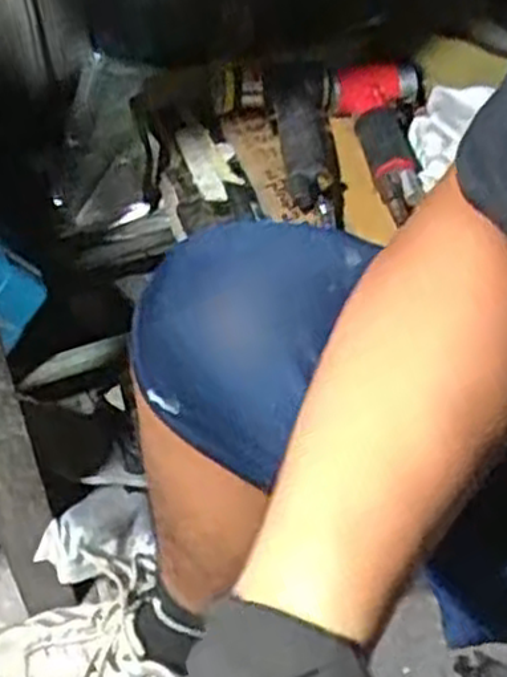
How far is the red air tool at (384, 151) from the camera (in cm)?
76.9
